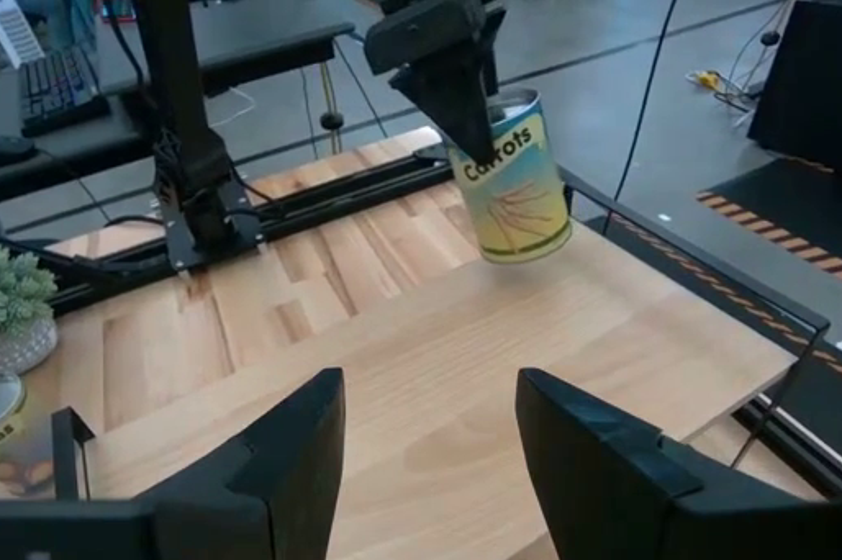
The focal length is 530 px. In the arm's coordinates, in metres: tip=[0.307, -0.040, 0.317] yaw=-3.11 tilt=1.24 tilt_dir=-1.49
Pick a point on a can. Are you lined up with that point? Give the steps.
Can: pixel (516, 184)
Where the gripper would land if lowered straight down: below the picture
Gap right in the picture ~ 0.062 m
Gap up in the picture ~ 0.239 m
Picture right, in the arm's axes = (cos(yaw), sin(yaw)) = (cos(-3.11), sin(-3.11)) = (-1.000, -0.032)
Picture up, in the arm's axes = (-sin(yaw), cos(yaw)) = (0.032, -1.000)
Move = gap right * picture right + gap up * picture up = 0.062 * (-1.000, -0.032) + 0.239 * (0.032, -1.000) = (-0.054, -0.241) m
New position = tip + move = (0.307, -0.040) + (-0.054, -0.241) = (0.253, -0.281) m
Length of the move = sqrt((-0.054)**2 + (-0.241)**2) = 0.247 m
Lined up (within 0.02 m)? 0.247 >= 0.02, so no
